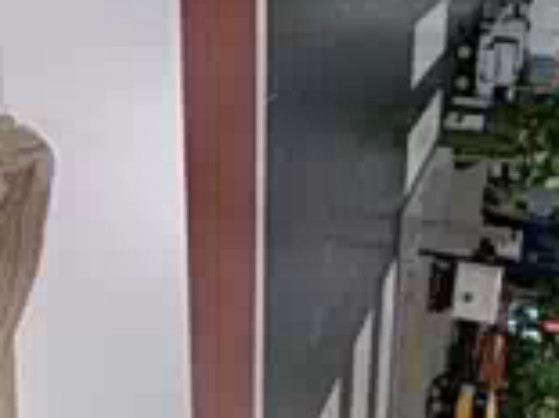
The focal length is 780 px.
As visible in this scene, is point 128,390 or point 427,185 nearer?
point 128,390

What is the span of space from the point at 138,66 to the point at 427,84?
7.191m

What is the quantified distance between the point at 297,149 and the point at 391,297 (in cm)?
321.3

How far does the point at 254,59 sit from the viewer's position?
9.891 feet

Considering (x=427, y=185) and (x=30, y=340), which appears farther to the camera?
(x=427, y=185)

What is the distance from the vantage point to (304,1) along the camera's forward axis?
11.661 ft

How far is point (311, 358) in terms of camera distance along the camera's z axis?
14.938 feet

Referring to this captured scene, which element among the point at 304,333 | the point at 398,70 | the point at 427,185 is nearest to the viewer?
the point at 304,333

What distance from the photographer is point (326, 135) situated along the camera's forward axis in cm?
423.6

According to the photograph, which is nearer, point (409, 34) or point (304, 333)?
point (304, 333)

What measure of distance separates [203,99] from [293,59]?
990mm

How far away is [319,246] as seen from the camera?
14.340 ft

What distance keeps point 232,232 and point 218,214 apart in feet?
0.649

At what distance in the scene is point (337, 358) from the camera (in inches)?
202.35

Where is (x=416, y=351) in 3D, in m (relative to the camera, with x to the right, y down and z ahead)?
(1.384, 1.454, 8.536)

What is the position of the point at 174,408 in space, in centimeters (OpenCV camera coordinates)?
(-7.0, 13.0, 52.0)

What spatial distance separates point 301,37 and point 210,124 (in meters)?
1.005

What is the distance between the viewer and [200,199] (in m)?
2.765

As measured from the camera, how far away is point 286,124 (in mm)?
3540

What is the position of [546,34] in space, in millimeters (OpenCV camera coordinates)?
(5001, -3343, 15253)

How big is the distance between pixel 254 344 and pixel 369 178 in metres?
2.158

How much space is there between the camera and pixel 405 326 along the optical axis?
25.191 ft

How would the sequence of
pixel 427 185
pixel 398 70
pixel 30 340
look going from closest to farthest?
1. pixel 30 340
2. pixel 398 70
3. pixel 427 185
